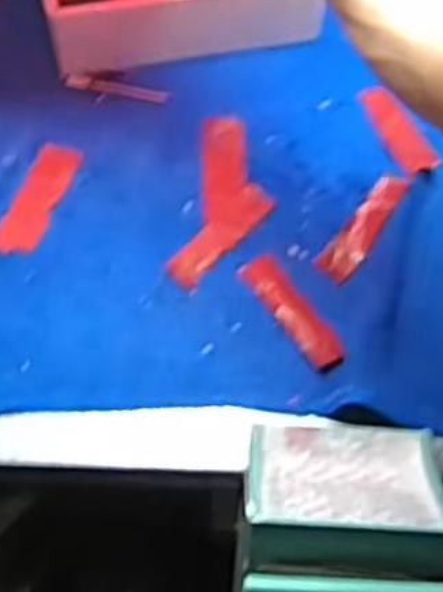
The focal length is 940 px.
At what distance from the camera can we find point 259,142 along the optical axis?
44.9cm

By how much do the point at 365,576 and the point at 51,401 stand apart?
15.3 centimetres

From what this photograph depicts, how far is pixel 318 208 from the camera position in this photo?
0.434 meters

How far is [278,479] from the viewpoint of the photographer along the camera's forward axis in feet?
1.179

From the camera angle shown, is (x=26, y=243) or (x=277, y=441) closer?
(x=277, y=441)

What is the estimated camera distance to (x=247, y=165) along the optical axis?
0.443 metres

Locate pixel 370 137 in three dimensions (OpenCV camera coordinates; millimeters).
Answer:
(72, -76, 453)

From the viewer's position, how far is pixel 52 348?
401 mm

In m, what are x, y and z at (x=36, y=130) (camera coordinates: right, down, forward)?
(-0.086, -0.077, 0.447)

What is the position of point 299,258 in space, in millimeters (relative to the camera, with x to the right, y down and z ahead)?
(35, -17, 422)

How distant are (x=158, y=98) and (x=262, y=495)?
208 mm

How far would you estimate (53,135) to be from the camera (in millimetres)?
447

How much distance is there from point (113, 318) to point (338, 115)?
0.150m

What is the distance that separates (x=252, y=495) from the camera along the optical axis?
1.115ft

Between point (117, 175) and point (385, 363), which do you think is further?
point (117, 175)

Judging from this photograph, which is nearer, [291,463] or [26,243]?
[291,463]

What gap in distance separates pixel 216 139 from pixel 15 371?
143 millimetres

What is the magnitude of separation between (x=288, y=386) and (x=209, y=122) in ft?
0.452

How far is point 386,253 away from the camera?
1.387ft

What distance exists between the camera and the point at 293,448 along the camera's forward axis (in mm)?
377

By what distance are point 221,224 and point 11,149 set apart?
0.103m
